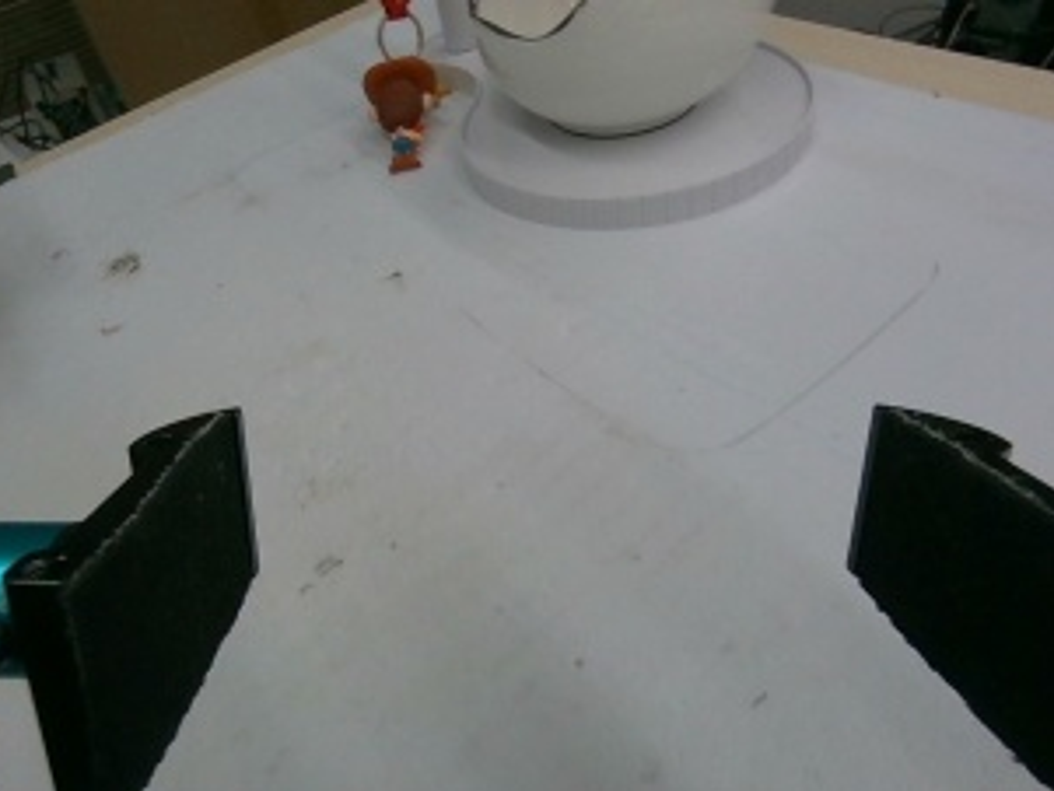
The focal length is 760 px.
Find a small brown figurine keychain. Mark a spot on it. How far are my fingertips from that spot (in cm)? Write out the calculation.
Where the fingertips would meet: pixel (532, 463), depth ≈ 11.2 cm
Small brown figurine keychain: pixel (404, 89), depth ≈ 40.7 cm
Ahead = object depth − fingertip depth = 40.7 − 11.2 = 29.5 cm
Right of the fingertips ≈ -4.5 cm
Down from the fingertips ≈ -18.3 cm
Straight-line distance = √(ahead² + right² + down²) = √(29.5² + (-4.5)² + (-18.3)²) = 35.0 cm
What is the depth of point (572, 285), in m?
0.303
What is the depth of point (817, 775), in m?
0.168
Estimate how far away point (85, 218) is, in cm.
43.6
